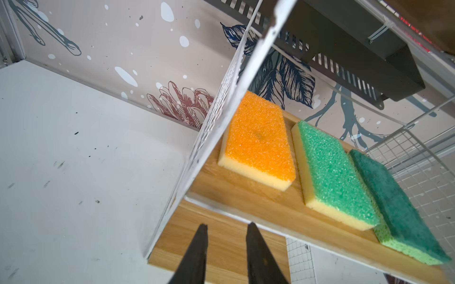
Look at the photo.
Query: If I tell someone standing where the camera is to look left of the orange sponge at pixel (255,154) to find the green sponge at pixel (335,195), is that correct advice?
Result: no
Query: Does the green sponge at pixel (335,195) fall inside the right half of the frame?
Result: yes
